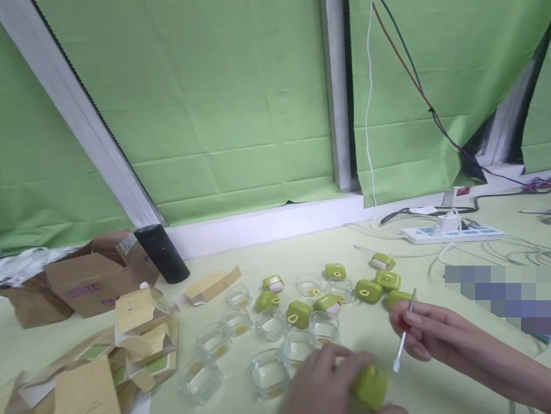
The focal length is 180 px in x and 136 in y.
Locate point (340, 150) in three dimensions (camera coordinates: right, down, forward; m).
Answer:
(0.239, -0.278, 0.681)

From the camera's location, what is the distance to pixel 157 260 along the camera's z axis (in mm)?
486

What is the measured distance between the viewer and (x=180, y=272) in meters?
0.531

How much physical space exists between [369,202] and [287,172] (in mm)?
352

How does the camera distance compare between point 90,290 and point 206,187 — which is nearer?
point 90,290

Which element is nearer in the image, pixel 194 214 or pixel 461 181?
pixel 194 214

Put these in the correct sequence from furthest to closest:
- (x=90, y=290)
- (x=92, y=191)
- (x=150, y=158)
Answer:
(x=92, y=191) > (x=150, y=158) > (x=90, y=290)

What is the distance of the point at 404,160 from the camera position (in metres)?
0.725

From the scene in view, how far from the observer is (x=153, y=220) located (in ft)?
2.027

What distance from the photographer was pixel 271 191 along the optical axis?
0.706m

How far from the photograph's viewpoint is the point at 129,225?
0.658 metres

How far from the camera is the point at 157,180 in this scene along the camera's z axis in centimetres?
59.6

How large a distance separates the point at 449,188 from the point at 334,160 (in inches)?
19.48

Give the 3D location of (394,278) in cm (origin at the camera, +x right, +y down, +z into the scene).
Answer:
(24.2, 19.2, 38.5)

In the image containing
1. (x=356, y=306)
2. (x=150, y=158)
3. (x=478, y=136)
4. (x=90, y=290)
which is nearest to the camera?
(x=356, y=306)

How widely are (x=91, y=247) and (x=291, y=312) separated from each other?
0.616 m

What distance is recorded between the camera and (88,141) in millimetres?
495

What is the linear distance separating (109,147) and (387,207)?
3.221 ft

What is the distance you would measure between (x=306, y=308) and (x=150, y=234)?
1.378ft

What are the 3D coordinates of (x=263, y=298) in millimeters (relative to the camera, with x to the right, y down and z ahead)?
(-25, 247, 379)

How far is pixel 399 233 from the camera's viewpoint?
2.018 ft

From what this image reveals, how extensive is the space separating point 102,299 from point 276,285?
425mm

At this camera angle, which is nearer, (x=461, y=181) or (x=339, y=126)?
(x=339, y=126)
